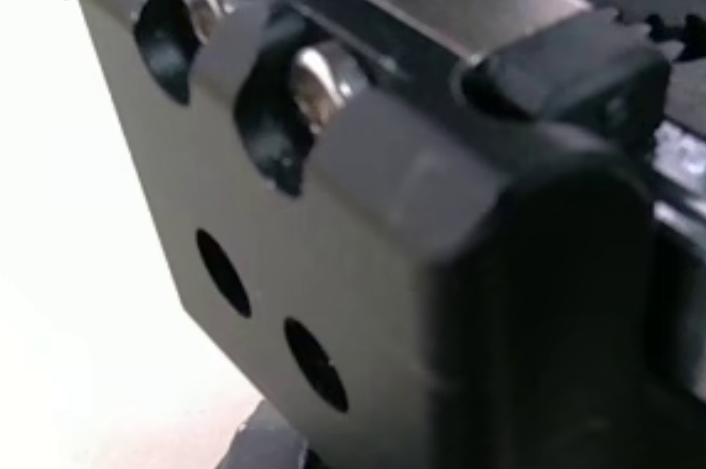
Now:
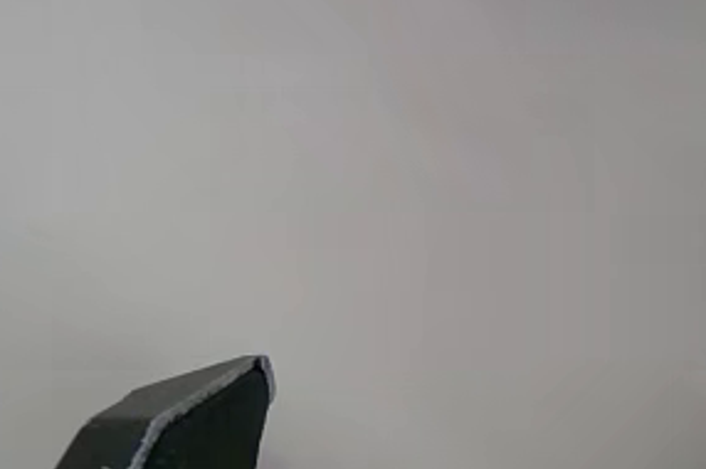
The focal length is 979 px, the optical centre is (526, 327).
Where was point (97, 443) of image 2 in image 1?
on the gripper
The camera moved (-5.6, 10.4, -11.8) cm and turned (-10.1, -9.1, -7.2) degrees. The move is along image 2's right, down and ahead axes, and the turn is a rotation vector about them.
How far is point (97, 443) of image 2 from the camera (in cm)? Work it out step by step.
Same point in image 1: it moves with the camera, so can't triangulate
Estimated depth ~ 7.2 cm
